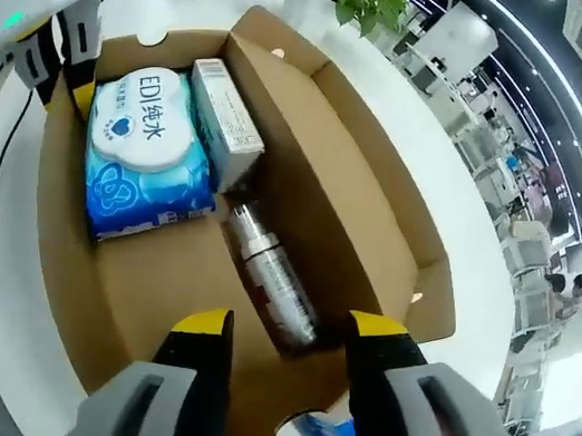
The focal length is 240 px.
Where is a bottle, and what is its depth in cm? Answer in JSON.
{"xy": [290, 309], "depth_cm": 15.6}
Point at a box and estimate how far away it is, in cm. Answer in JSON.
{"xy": [233, 142], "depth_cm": 15.2}
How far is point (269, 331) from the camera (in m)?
0.169
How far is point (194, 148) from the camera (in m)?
0.147
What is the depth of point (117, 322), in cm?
12.0
